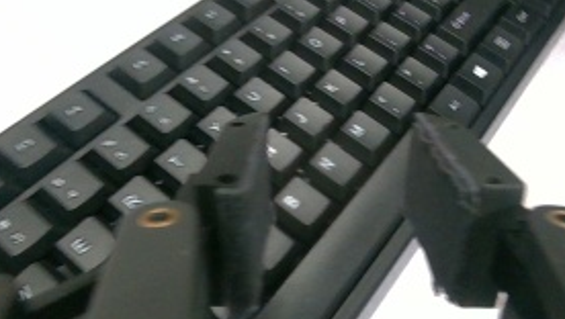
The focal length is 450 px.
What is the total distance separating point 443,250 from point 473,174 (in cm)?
1.8

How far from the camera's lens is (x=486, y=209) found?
0.257 feet

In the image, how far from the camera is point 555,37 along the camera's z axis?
22.7cm

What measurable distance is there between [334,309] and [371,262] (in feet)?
0.065

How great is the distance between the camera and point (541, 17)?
20.5cm

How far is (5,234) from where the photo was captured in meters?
0.129

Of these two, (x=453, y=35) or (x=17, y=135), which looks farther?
(x=453, y=35)

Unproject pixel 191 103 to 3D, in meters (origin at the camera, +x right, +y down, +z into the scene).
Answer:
(-0.032, -0.020, 0.164)

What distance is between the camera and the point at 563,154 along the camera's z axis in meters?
0.184

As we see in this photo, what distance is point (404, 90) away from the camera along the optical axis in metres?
0.176

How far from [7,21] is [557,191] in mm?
247

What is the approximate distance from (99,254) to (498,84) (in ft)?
0.537

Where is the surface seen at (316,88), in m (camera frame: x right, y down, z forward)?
(0.013, -0.026, 0.169)

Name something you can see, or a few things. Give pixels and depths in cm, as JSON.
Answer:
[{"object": "keyboard", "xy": [336, 29], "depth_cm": 18.8}]

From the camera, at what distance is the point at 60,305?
7.0cm

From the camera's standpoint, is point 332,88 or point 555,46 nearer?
point 332,88

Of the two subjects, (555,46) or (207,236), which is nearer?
(207,236)

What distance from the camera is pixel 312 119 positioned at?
16.0 centimetres
